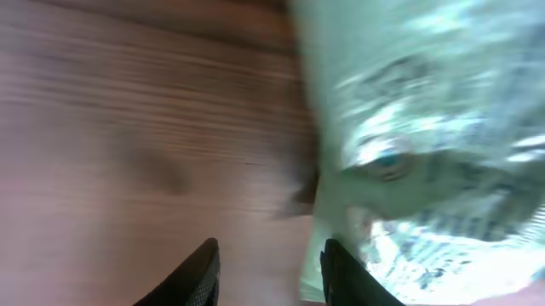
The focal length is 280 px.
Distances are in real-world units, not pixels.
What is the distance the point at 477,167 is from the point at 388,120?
3.8 centimetres

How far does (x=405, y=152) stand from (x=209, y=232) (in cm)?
8.7

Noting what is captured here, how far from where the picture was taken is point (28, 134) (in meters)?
0.07

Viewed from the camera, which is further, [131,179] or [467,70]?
[131,179]

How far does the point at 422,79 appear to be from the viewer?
0.217 feet

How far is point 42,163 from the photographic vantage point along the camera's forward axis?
82mm

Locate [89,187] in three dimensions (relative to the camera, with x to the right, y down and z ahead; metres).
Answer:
(-0.061, 0.012, 0.093)

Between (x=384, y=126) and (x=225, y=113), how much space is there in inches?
1.71

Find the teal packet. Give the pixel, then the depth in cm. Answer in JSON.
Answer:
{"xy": [426, 144], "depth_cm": 8.1}

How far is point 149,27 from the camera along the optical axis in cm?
5.4

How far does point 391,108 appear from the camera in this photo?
2.83 inches

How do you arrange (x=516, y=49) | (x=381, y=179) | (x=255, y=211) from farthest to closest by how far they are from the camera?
(x=255, y=211) > (x=381, y=179) > (x=516, y=49)

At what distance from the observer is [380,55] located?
0.06 meters

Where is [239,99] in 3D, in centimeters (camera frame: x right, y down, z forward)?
(-0.8, -1.3, 6.9)

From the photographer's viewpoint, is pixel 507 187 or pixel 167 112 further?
pixel 507 187

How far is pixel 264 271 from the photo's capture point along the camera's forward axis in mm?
170

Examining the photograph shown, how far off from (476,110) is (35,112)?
113mm

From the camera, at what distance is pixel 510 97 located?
2.75 inches
